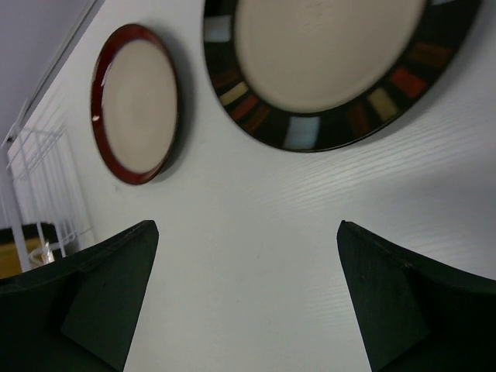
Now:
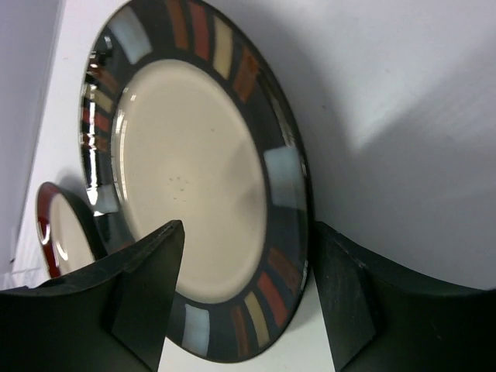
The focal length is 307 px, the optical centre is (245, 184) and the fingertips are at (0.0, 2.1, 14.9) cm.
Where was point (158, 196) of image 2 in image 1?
[284, 26]
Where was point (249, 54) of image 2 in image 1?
out of view
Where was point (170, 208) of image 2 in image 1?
[295, 36]
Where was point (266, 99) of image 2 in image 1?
out of view
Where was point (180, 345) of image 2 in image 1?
[279, 147]
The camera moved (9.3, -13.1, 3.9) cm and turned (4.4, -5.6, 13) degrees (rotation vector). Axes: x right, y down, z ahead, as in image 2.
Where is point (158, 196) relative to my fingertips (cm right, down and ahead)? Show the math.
Match in image 1: (284, 26)
Lens distortion: small
Without the rotation = (284, 26) rotated by (-4.4, 5.6, -13) degrees = (279, 45)
Disparity in y = 45 - 196 = -151 px
Pixels from centre = 45 - 184 = -139 px
Depth = (focal length * move down - pixels from centre * move ahead) / disparity = (307 * (-13.1) - (-139) * 3.9) / (-151) = (-4021.7 - (-542.1)) / (-151) = -3479.6 / (-151) = 23.0 cm
Right of the camera = (x - centre x) * depth / focal length = (158 - 245) * 23.0 / 307 = -6.5 cm
Down from the camera = (y - centre y) * depth / focal length = (196 - 184) * 23.0 / 307 = 0.9 cm
Offset = (right, down, depth) - fingertips = (-6.5, 0.9, 23.0) - (0.0, 2.1, 14.9) = (-6.5, -1.2, 8.1) cm
Between the fingers? no
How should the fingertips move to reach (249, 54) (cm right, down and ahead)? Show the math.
Match in image 1: out of view, so can't triangulate
Depth by eye: about 13.1 cm
Right of the camera = (x - centre x) * depth / focal length = (249 - 245) * 13.1 / 307 = 0.2 cm
Down from the camera = (y - centre y) * depth / focal length = (54 - 184) * 13.1 / 307 = -5.5 cm
Offset = (right, down, depth) - fingertips = (0.2, -5.5, 13.1) - (0.0, 2.1, 14.9) = (0.2, -7.6, -1.8) cm
Between the fingers? no
